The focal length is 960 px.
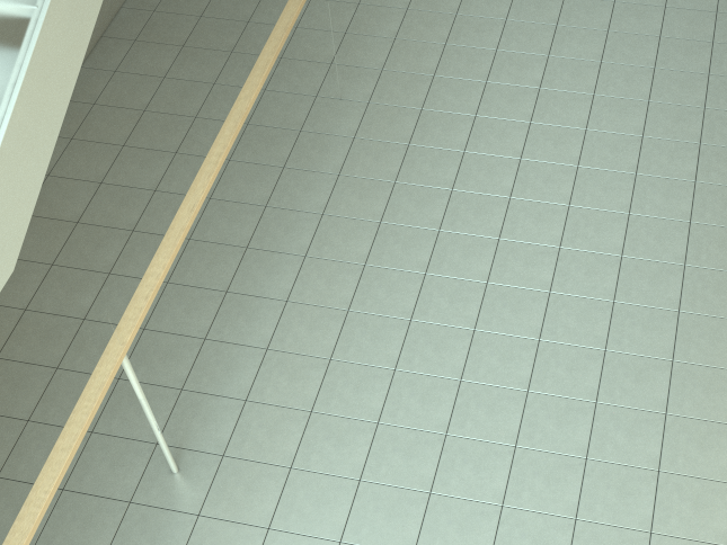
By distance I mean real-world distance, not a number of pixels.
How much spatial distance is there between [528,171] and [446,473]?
2049 millimetres

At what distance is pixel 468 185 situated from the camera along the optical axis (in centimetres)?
551

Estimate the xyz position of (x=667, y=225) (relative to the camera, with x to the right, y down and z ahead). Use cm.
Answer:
(161, -24, 516)

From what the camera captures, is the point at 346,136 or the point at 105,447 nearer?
the point at 105,447

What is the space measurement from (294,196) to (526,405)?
1.89 metres

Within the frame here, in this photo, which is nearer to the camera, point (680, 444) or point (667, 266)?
point (680, 444)

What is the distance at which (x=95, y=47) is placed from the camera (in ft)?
21.8

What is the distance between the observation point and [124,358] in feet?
12.3

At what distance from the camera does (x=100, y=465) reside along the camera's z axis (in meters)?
4.36

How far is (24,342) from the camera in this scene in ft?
16.2

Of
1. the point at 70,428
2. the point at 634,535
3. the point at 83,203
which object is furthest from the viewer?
the point at 83,203

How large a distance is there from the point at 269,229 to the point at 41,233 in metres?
1.24

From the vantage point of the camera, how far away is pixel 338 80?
20.5ft

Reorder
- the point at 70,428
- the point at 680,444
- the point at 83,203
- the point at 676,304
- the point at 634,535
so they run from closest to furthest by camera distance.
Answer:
the point at 70,428 < the point at 634,535 < the point at 680,444 < the point at 676,304 < the point at 83,203

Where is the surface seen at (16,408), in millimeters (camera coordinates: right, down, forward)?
(-1643, 648, 4640)

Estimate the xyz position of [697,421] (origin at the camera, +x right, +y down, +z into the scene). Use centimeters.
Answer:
(152, 66, 426)

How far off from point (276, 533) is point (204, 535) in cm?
31

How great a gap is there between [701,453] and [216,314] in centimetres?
246

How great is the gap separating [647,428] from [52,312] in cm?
301

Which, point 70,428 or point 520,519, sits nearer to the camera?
point 70,428

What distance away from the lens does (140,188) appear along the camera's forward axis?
5684mm

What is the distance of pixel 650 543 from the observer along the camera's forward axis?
12.6ft

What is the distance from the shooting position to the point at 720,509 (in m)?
3.92
